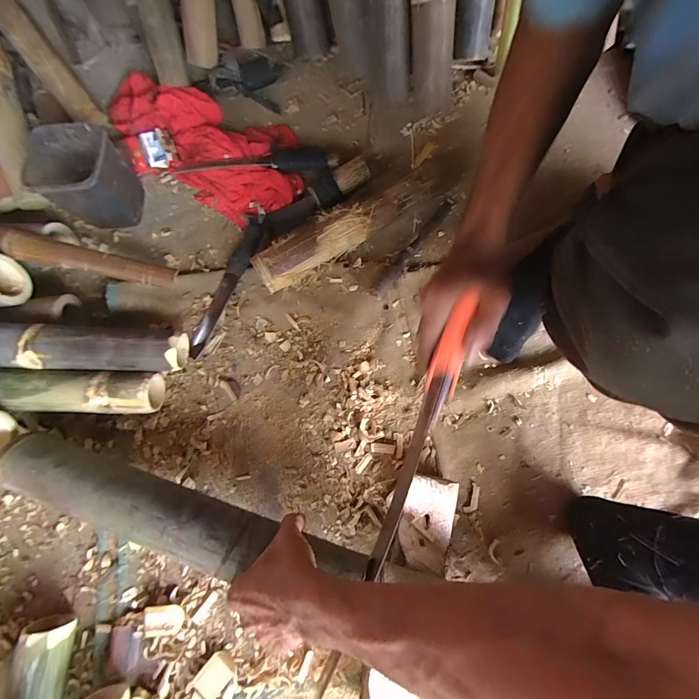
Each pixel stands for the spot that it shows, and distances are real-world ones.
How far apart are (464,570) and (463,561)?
0.011m

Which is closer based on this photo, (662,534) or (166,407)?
(662,534)

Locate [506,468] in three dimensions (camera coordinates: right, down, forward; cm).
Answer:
(24.0, 18.0, 49.8)

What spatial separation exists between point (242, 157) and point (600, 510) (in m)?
0.781

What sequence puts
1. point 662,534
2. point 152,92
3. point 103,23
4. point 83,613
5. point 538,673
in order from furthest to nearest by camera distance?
point 103,23, point 152,92, point 83,613, point 662,534, point 538,673

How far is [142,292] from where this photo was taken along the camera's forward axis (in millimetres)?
559

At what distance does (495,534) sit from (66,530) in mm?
627

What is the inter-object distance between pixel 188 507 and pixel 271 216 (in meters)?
0.462

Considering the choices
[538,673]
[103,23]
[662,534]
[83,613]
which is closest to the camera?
[538,673]

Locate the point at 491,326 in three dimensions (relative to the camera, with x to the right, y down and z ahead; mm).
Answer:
(137, -23, 314)

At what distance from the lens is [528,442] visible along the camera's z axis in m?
0.506

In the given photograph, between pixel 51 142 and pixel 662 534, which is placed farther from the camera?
pixel 51 142

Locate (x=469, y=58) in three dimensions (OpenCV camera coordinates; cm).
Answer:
(23.4, -56.5, 62.6)

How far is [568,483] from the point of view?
1.602 ft

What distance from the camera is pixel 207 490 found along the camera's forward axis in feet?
1.676

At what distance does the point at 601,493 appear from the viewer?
0.481 metres

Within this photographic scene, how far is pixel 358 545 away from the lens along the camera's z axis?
481 millimetres

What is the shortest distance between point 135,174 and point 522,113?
0.651 m

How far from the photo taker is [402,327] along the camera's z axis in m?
0.555

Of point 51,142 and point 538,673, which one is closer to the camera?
point 538,673

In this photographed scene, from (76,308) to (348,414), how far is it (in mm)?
470

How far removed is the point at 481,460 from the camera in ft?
1.654

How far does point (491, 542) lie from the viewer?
47.4cm
